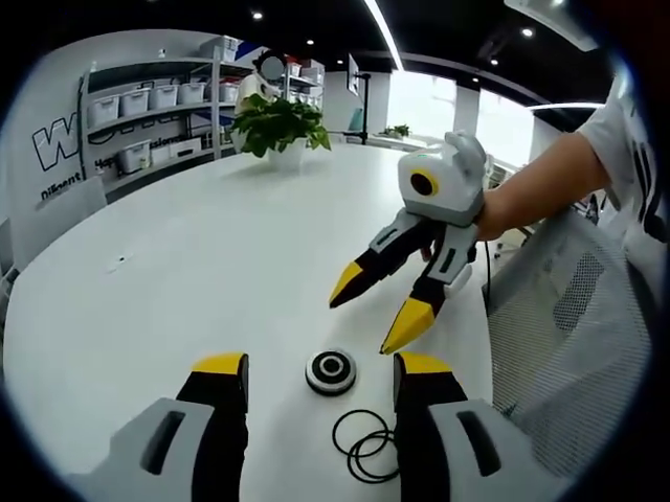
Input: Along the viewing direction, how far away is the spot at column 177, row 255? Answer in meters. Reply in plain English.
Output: I'd say 0.310 m.
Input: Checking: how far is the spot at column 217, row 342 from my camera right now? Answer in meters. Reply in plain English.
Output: Somewhere near 0.193 m.
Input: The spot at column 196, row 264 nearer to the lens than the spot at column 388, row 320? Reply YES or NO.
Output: NO.
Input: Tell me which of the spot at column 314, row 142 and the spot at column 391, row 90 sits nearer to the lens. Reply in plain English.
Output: Pretty sure it's the spot at column 314, row 142.
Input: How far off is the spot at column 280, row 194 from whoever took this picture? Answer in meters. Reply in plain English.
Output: 0.555 m from the camera.
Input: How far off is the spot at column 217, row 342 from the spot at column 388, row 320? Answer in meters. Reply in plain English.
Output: Somewhere around 0.185 m.
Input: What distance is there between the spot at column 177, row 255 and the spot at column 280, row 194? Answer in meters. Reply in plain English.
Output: The distance is about 0.318 m.
